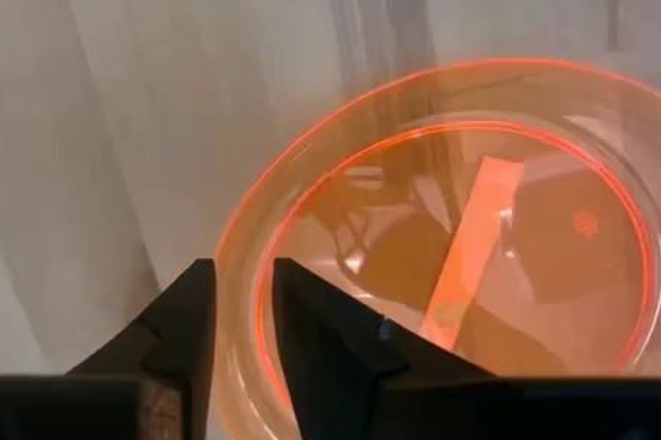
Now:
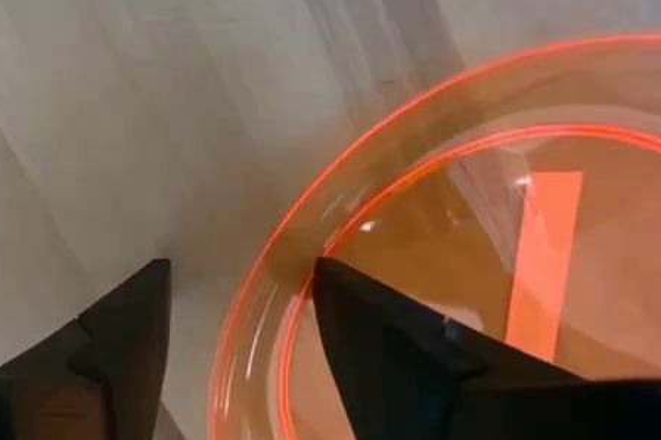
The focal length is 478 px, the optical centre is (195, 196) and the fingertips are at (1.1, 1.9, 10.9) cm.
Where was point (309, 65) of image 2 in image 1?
[321, 38]
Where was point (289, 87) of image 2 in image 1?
[303, 53]
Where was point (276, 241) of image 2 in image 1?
[267, 177]
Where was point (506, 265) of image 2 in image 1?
[448, 228]
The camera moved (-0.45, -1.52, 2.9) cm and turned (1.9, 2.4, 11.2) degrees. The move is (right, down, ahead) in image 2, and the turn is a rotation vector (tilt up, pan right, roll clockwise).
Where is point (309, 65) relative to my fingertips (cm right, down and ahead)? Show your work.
In image 1: (321, 38)
Lens distortion: small
Without the rotation = (321, 38) rotated by (-1.9, -2.4, -11.2) degrees = (268, 38)
Shift in x = 268 - 309 = -41 px
Pixels from centre = 268 - 195 = 73 px
Depth = (focal length * move right - pixels from centre * move ahead) / shift = (478 * (-0.45) - 73 * 2.9) / (-41) = (-215.1 - 211.7) / (-41) = -426.8 / (-41) = 10.4 cm
Right of the camera = (x - centre x) * depth / focal length = (309 - 195) * 10.4 / 478 = 2.5 cm
Down from the camera = (y - centre y) * depth / focal length = (65 - 196) * 10.4 / 478 = -2.9 cm
Offset = (right, down, depth) - fingertips = (2.5, -2.9, 10.4) - (1.1, 1.9, 10.9) = (1.4, -4.8, -0.5) cm
Would the fingertips close on that exact spot? no
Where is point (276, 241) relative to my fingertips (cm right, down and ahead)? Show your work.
In image 1: (267, 177)
Lens distortion: small
Without the rotation = (267, 177) rotated by (-1.9, -2.4, -11.2) degrees = (243, 181)
Shift in y = 181 - 241 = -60 px
Pixels from centre = 181 - 196 = -15 px
Depth = (focal length * move down - pixels from centre * move ahead) / shift = (478 * (-1.52) - (-15) * 2.9) / (-60) = (-726.56 - (-43.5)) / (-60) = -683.06 / (-60) = 11.4 cm
Right of the camera = (x - centre x) * depth / focal length = (276 - 195) * 11.4 / 478 = 1.9 cm
Down from the camera = (y - centre y) * depth / focal length = (241 - 196) * 11.4 / 478 = 1.1 cm
Offset = (right, down, depth) - fingertips = (1.9, 1.1, 11.4) - (1.1, 1.9, 10.9) = (0.8, -0.8, 0.5) cm
Would the fingertips close on that exact spot? maybe
